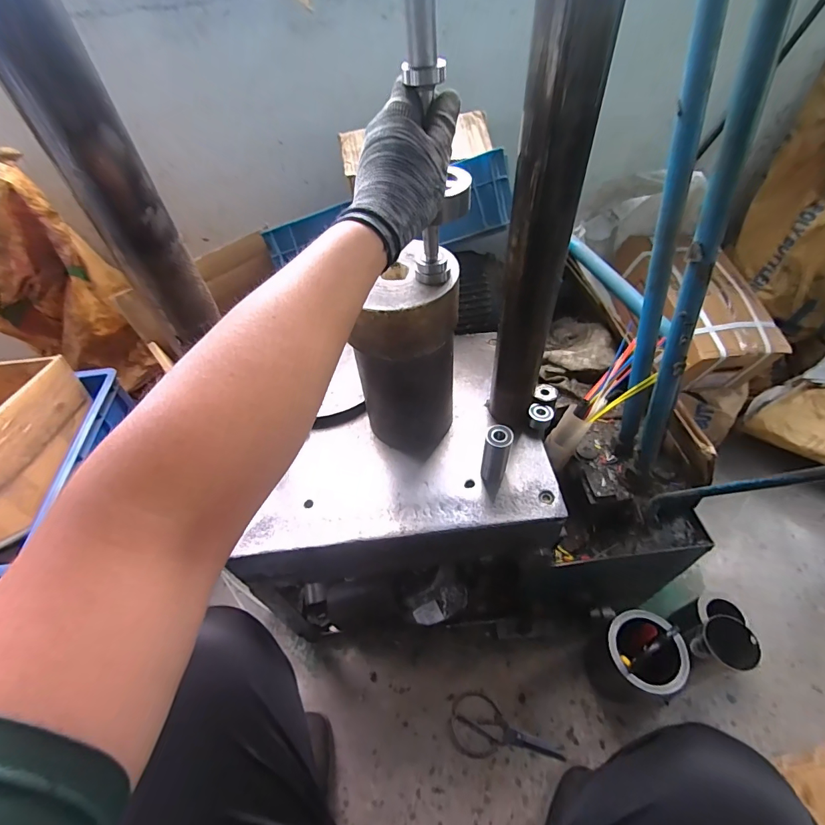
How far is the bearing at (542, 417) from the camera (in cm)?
63.2
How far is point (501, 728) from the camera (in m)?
0.748
